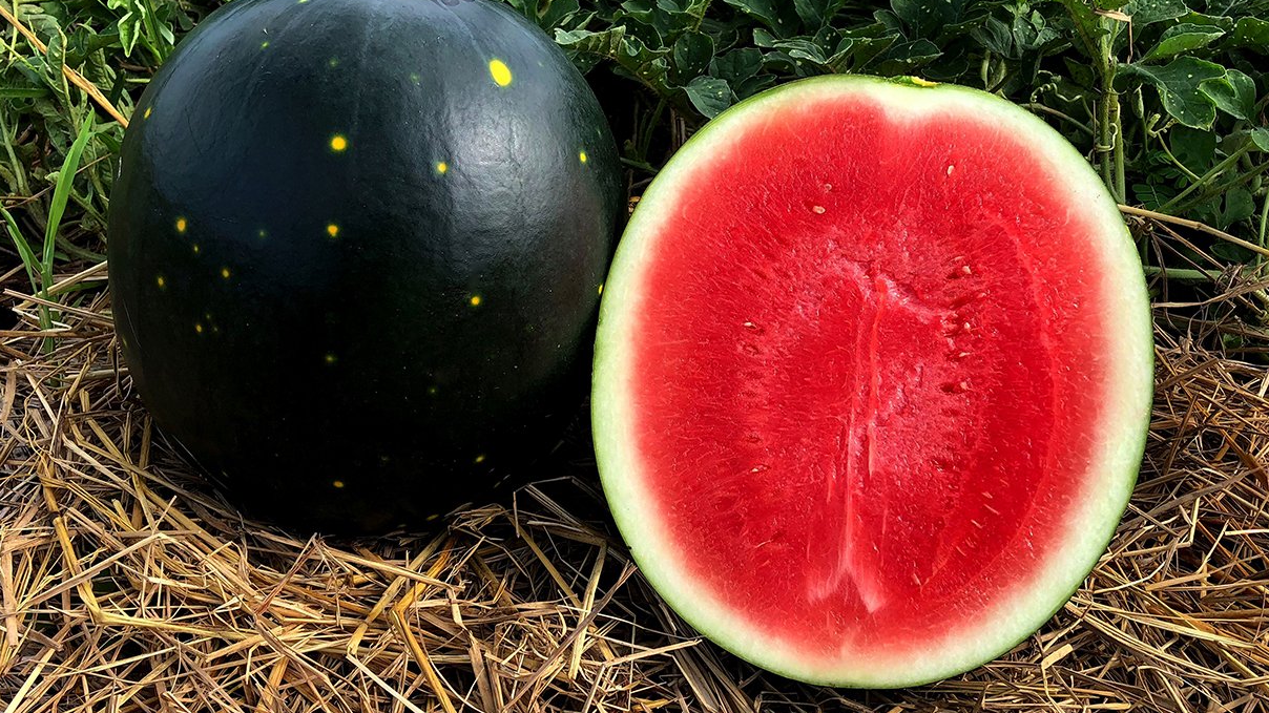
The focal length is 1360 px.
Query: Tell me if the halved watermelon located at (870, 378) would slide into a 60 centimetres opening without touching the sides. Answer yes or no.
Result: Yes
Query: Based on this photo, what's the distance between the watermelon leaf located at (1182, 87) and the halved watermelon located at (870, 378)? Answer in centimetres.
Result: That's roughly 24.5 centimetres.
